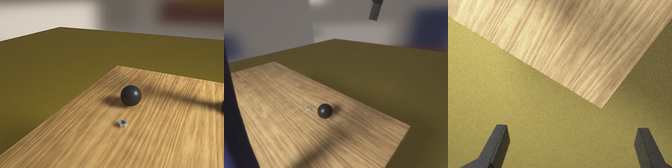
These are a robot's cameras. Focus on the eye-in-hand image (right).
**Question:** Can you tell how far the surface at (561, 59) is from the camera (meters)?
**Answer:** 0.460 m, roughly.

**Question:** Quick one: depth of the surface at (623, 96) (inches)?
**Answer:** Looks like 52.1 in.

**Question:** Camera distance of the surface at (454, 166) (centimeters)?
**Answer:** About 161.0 cm from the camera.

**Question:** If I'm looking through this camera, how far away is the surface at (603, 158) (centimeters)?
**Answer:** About 149.8 cm from the camera.

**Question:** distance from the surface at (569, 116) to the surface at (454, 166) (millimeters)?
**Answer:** approx 934 mm

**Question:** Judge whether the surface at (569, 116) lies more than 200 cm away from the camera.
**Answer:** no

